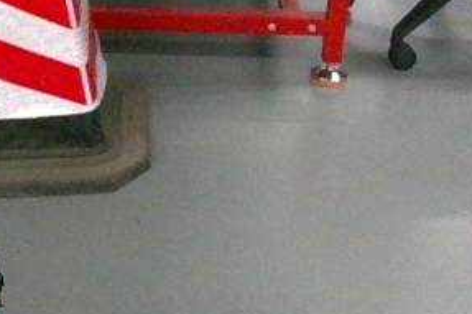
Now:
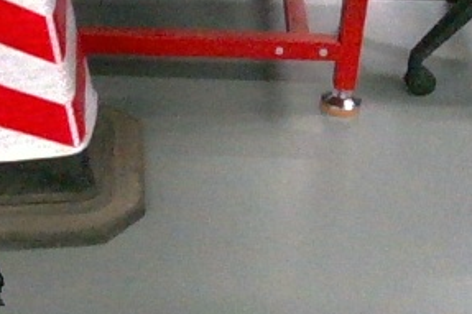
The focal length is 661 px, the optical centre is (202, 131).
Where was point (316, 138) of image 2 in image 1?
[306, 106]
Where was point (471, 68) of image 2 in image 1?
[449, 46]
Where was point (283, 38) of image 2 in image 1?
[276, 16]
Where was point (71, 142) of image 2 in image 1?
[84, 101]
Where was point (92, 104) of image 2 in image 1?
[103, 70]
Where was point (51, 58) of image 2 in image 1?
[68, 24]
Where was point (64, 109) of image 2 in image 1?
[79, 71]
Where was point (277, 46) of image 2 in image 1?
[270, 23]
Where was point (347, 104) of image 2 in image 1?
[335, 76]
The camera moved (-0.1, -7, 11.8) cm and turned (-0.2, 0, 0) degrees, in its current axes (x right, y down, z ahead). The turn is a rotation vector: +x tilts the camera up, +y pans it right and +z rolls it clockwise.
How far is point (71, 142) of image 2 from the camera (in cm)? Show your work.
Same point in image 1: (84, 101)
Lens distortion: small
Corrected for the turn = (84, 101) rotated by (0.2, 0, 0) degrees = (84, 99)
Shift in y = 99 − 142 = -43 px
Pixels from centre = 99 − 131 = -32 px
Depth = (focal length × move down − pixels from centre × move ahead) ÷ shift = (661 × (-7) − (-32) × 11.8) ÷ (-43) = (-4627 − (-377.6)) ÷ (-43) = -4249.4 ÷ (-43) = 98.8 cm
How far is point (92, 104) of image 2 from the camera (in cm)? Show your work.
Same point in image 1: (103, 70)
Lens distortion: small
Corrected for the turn = (103, 70) rotated by (0.2, 0, 0) degrees = (103, 68)
Shift in y = 68 − 104 = -36 px
Pixels from centre = 68 − 131 = -63 px
Depth = (focal length × move down − pixels from centre × move ahead) ÷ shift = (661 × (-7) − (-63) × 11.8) ÷ (-36) = (-4627 − (-743.4)) ÷ (-36) = -3883.6 ÷ (-36) = 107.9 cm
